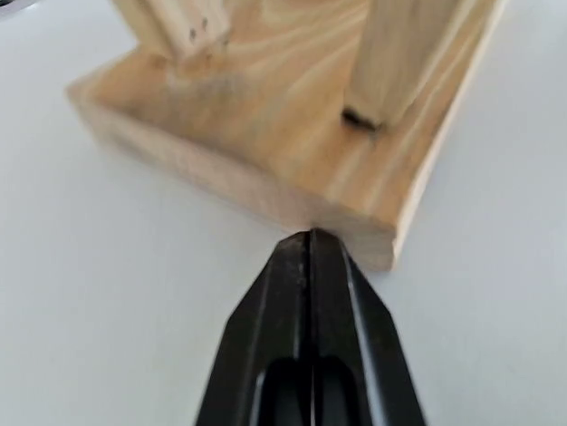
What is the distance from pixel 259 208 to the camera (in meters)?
0.103

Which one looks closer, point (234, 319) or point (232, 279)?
point (234, 319)

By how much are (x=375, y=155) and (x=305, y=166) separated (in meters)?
0.022

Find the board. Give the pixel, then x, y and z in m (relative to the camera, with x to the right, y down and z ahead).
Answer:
(262, 130), at (-0.007, -0.029, 0.099)

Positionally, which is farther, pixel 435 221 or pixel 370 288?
pixel 435 221

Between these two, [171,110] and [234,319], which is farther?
[171,110]

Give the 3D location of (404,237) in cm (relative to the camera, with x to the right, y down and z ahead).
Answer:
(4.0, 0.8, 8.9)

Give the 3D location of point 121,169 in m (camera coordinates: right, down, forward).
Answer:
(-0.070, -0.019, 0.124)

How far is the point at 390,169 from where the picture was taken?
0.083 meters

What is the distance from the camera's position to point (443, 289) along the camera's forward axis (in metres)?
0.081

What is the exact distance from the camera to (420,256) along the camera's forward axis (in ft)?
0.286

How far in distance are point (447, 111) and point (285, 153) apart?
0.189 ft

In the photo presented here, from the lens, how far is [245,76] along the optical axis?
11.8 centimetres

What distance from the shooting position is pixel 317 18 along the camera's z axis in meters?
0.139

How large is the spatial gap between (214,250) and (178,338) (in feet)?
0.097

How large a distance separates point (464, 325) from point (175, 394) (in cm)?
8.4

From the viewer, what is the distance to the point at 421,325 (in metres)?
0.076

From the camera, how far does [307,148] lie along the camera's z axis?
0.299 ft
